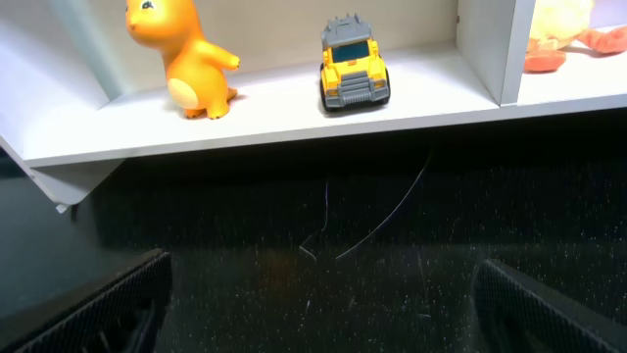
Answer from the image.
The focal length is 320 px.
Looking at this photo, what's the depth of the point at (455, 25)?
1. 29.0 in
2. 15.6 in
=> 2. 15.6 in
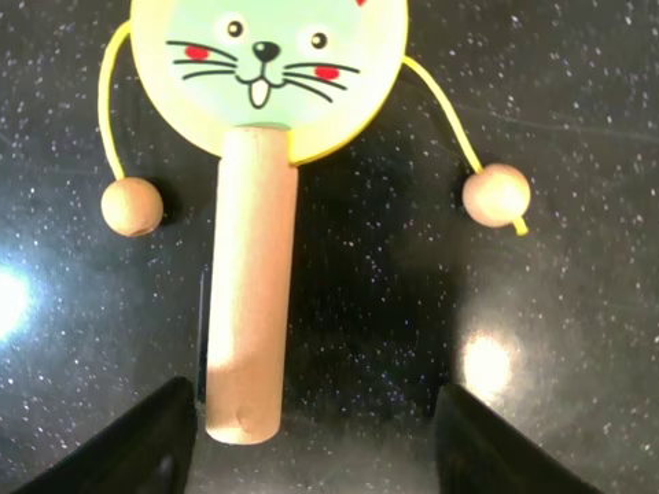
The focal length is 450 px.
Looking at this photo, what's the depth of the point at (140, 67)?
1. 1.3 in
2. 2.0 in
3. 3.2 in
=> 3. 3.2 in
